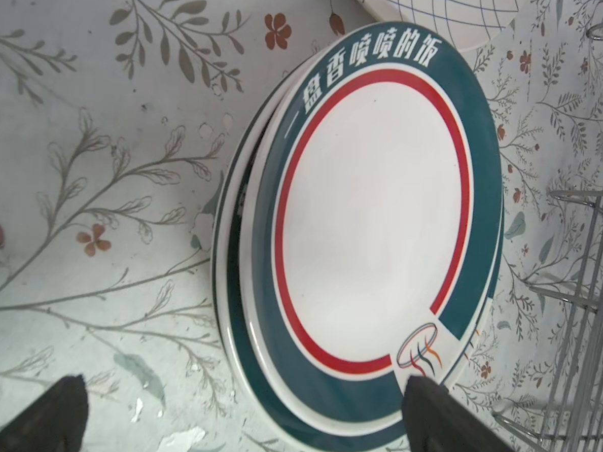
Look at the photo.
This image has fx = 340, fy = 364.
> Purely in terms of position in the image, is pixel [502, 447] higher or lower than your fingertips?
lower
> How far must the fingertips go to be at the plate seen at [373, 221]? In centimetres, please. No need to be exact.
12
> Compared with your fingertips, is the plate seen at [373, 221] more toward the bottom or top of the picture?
top
